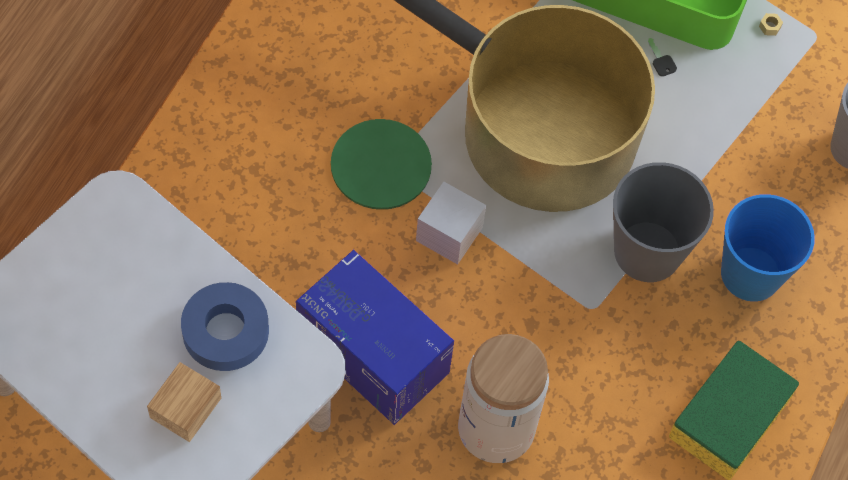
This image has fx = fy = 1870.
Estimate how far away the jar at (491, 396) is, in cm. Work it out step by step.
Physical span ≈ 6.6 cm
Endpoints: (463, 391), (542, 405)
Apparent span = √((542 - 463)² + (405 - 391)²) = 80 px
Distance from the camera = focal length × physical span / apparent span = 1870 × 6.6 / 80 = 154.3 cm
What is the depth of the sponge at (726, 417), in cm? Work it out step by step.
Physical span ≈ 10.7 cm
Endpoints: (697, 457), (769, 361)
Apparent span = √((769 - 697)² + (457 - 361)²) = 120 px
Distance from the camera = focal length × physical span / apparent span = 1870 × 10.7 / 120 = 166.7 cm
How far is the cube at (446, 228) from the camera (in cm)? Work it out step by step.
Physical span ≈ 5.9 cm
Endpoints: (434, 250), (466, 194)
Apparent span = √((466 - 434)² + (250 - 194)²) = 64 px
Distance from the camera = focal length × physical span / apparent span = 1870 × 5.9 / 64 = 172.4 cm
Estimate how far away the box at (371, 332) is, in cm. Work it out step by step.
Physical span ≈ 13.7 cm
Endpoints: (319, 280), (429, 390)
Apparent span = √((429 - 319)² + (390 - 280)²) = 156 px
Distance from the camera = focal length × physical span / apparent span = 1870 × 13.7 / 156 = 164.2 cm
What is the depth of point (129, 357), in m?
1.513
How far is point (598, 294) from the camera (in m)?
1.711
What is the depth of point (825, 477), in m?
2.330
